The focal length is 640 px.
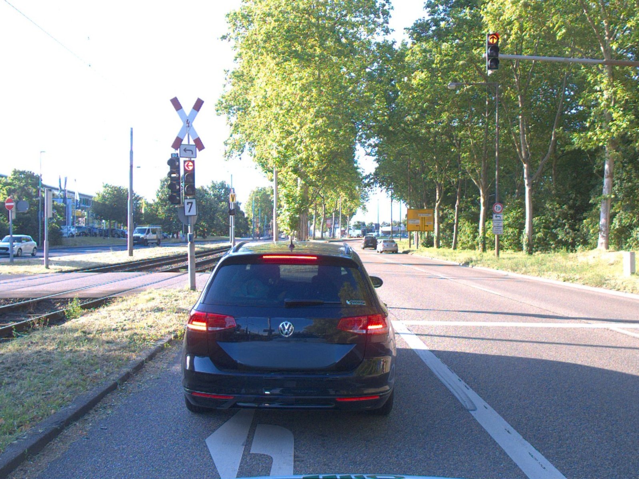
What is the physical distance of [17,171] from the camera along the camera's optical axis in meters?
72.2

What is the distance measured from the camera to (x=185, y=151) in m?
15.3

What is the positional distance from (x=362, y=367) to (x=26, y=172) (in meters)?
77.1

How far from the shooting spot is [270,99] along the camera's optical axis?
39968mm

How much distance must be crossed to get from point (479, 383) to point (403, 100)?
4552 cm

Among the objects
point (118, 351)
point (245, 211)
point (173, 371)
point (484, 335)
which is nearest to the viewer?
point (173, 371)

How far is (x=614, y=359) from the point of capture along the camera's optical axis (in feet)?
27.7

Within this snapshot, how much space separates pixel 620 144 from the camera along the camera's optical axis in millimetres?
31755

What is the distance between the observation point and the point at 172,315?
11112 millimetres

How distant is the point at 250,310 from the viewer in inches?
187

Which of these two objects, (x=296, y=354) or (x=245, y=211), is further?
(x=245, y=211)

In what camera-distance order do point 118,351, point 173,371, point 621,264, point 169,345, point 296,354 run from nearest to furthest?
point 296,354 < point 173,371 < point 118,351 < point 169,345 < point 621,264

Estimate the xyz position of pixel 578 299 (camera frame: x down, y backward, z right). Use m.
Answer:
(1.48, -16.55, 6.64)

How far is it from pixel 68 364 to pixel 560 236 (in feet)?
160

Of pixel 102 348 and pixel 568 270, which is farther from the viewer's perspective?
pixel 568 270

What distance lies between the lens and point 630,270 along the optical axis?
2165 cm

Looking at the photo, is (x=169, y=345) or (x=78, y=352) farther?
(x=169, y=345)

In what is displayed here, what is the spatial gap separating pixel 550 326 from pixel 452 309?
2.65 meters

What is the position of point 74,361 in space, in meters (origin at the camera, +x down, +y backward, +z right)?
(1.25, -6.93, -2.63)

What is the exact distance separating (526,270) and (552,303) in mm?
12845

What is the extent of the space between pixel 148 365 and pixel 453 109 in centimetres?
4543

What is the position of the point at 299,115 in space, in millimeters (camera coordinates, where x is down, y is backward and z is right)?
(-6361, -34537, -1054)

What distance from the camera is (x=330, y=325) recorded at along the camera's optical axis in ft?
15.4
